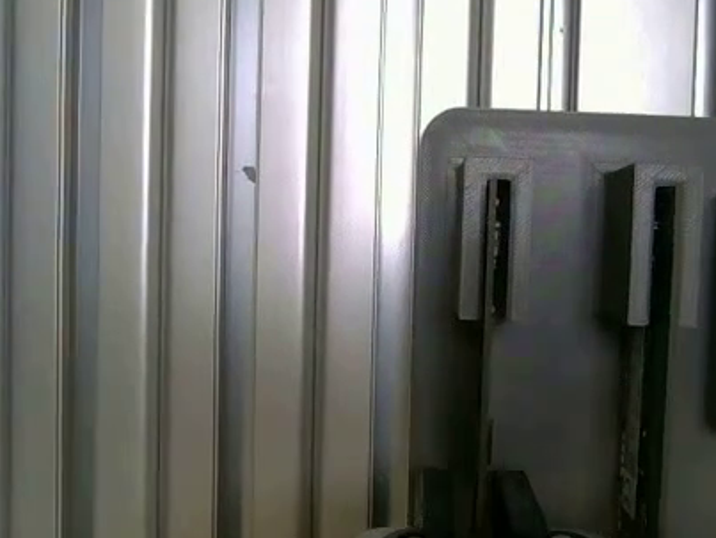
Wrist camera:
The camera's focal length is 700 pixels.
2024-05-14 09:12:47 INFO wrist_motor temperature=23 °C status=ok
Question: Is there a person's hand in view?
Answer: No, there is no hand in view.

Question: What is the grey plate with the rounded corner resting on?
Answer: A ribbed metal surface

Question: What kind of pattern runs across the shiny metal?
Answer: Long parallel ridges and grooves

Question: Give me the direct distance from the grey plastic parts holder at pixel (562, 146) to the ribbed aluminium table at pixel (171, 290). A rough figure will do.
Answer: 10 cm

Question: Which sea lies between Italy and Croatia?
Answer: The Adriatic Sea lies between Italy and Croatia.

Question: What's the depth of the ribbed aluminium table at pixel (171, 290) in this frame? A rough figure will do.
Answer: 18 cm

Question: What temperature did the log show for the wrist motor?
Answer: 23 °C

